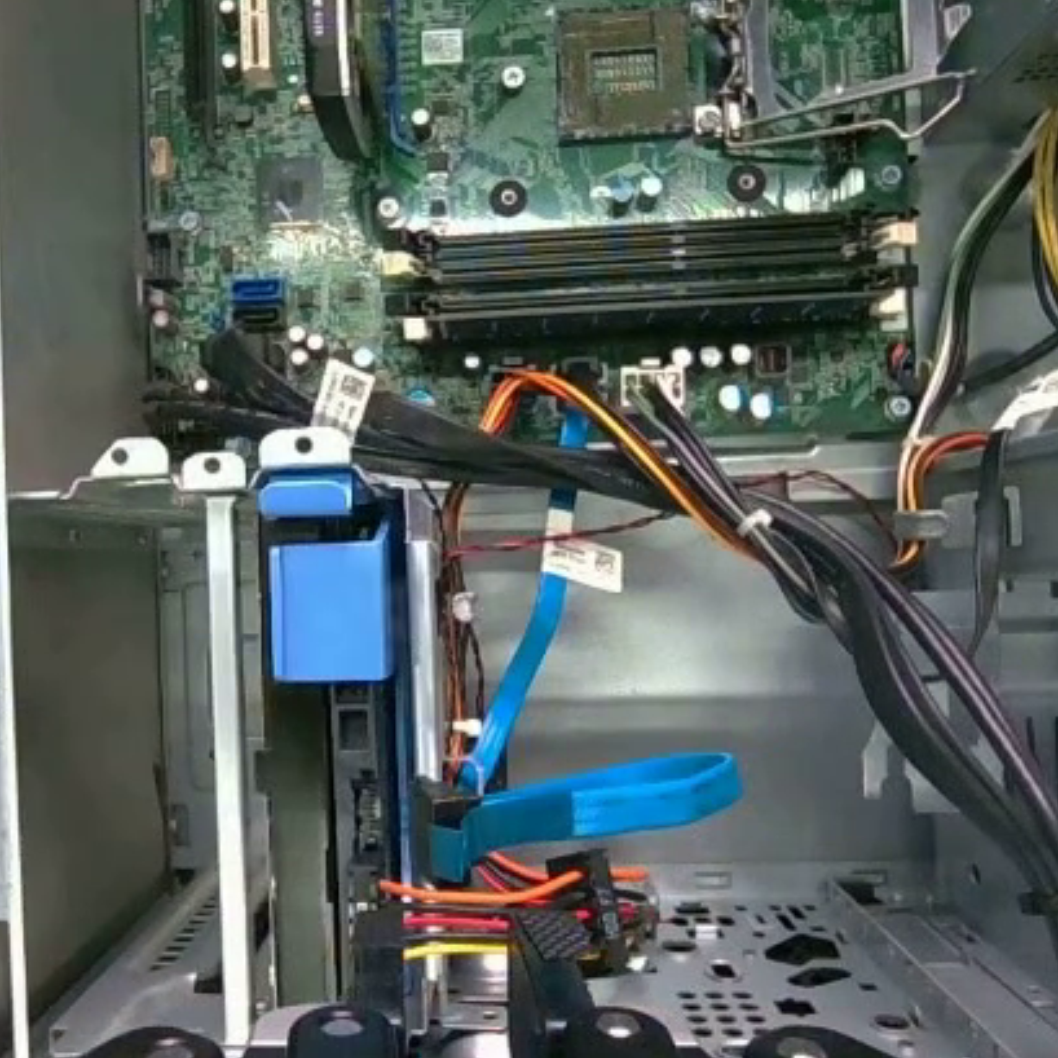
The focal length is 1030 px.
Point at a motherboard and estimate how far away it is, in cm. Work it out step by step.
Pixel: (443, 161)
Endpoints: (148, 186), (911, 186)
Size in pixels = 911 - 148 = 763 px
Actual size ≈ 24.7 cm
Depth = focal length · actual size / size in pixels = 1030 · 24.7 / 763 = 33.3 cm
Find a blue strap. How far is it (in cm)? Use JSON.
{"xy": [679, 790], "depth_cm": 17.4}
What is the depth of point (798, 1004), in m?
0.258
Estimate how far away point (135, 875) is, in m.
0.310
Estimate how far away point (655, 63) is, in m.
0.327
